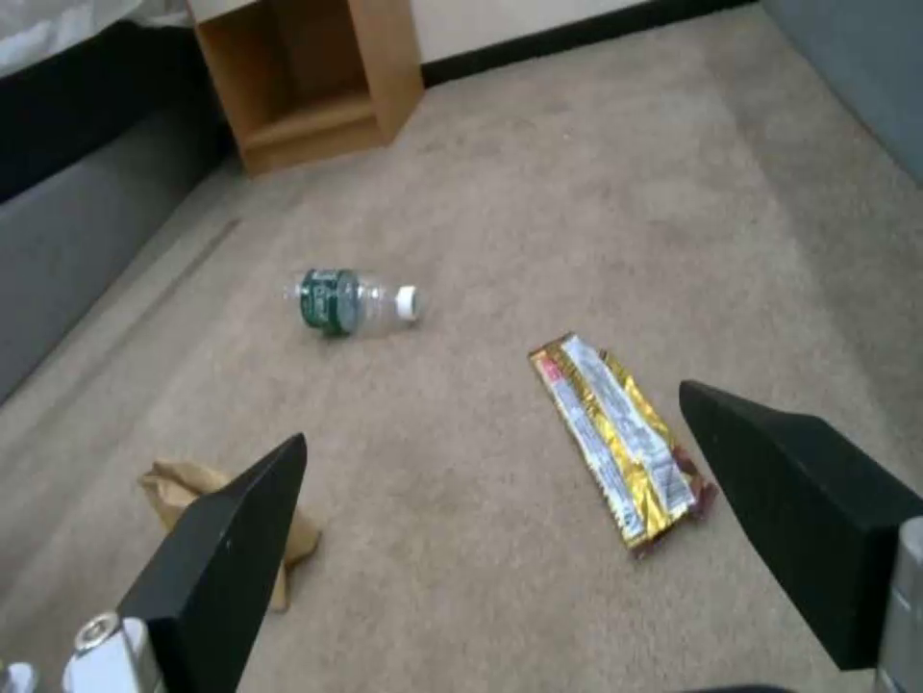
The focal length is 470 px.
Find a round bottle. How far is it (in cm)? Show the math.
Pixel: (352, 303)
Opposite edges: (297, 303), (418, 303)
Apparent size = 418 - 297 = 121 px
Physical size: about 15.1 cm
Depth = focal length * physical size / apparent size = 470 * 15.1 / 121 = 58.7 cm
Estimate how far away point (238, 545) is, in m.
0.09
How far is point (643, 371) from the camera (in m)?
0.43
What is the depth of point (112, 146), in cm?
96.6
